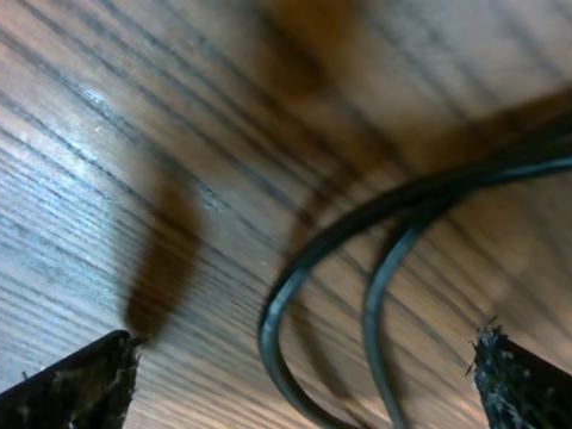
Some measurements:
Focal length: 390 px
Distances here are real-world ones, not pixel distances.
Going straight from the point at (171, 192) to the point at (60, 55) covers 0.029 meters.
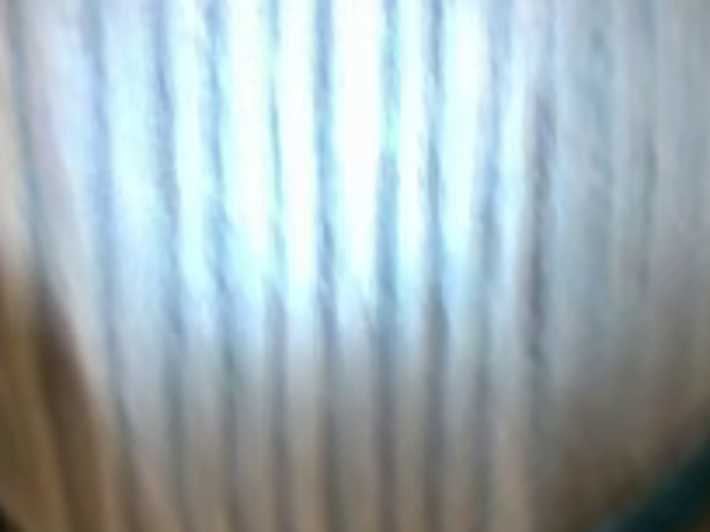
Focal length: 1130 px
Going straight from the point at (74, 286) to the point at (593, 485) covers 0.071 meters.
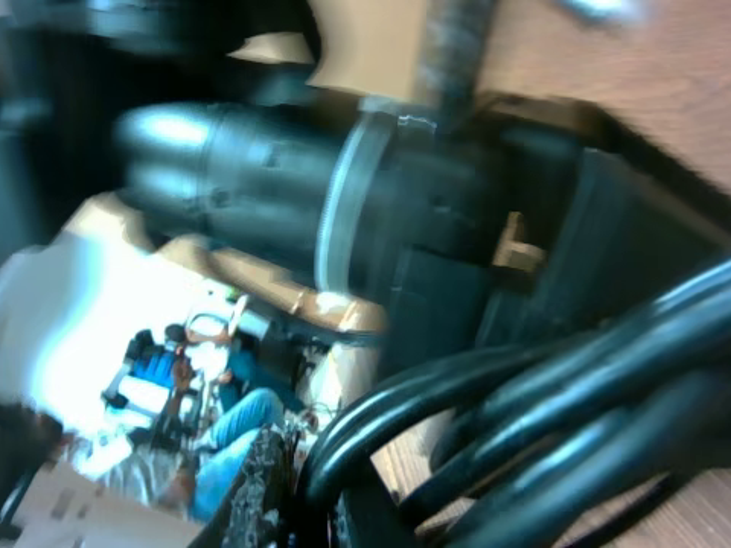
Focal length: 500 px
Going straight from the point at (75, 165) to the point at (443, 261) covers 0.110 meters.
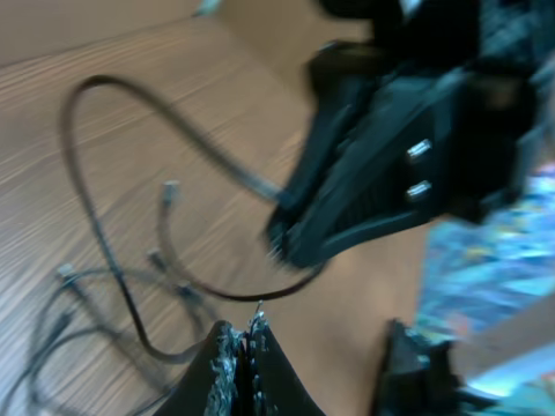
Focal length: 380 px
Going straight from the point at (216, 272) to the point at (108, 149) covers 0.246 meters.
